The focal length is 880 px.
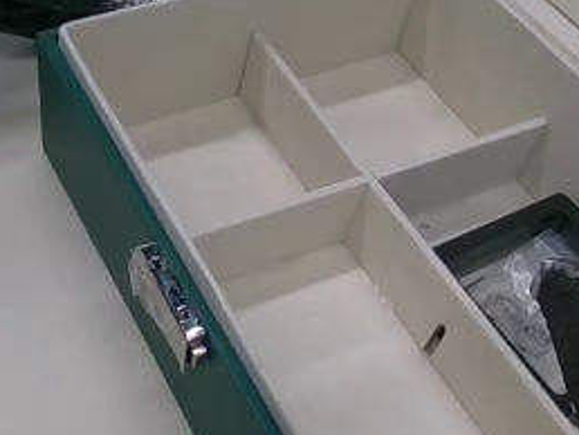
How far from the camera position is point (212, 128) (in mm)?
346

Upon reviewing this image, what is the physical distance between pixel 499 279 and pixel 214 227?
0.338ft

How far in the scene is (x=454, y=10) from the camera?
35.7cm

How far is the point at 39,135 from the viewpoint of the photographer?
334 millimetres

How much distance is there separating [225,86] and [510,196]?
11.8 cm

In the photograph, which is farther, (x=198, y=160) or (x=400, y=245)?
(x=198, y=160)

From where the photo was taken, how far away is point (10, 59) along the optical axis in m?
0.356

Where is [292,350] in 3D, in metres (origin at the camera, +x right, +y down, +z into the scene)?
(0.000, 0.044, 0.290)

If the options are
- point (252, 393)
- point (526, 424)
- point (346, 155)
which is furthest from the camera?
point (346, 155)

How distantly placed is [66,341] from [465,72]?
0.192 meters

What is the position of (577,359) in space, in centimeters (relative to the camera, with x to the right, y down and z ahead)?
(3.1, 1.6, 10.1)

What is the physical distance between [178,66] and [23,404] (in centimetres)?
13.7

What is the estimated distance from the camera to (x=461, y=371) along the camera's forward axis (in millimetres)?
285

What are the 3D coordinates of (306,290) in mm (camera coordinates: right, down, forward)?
(5, 25, 305)

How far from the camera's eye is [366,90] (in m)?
0.376

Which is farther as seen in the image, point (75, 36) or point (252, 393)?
point (75, 36)

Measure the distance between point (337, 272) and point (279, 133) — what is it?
6.3 cm

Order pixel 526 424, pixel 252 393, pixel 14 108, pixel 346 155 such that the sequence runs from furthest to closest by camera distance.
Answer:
pixel 14 108 → pixel 346 155 → pixel 526 424 → pixel 252 393

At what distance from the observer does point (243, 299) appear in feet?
0.980

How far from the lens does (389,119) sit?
36.7 centimetres

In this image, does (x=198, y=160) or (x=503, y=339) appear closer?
(x=503, y=339)

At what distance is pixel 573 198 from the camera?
0.333m
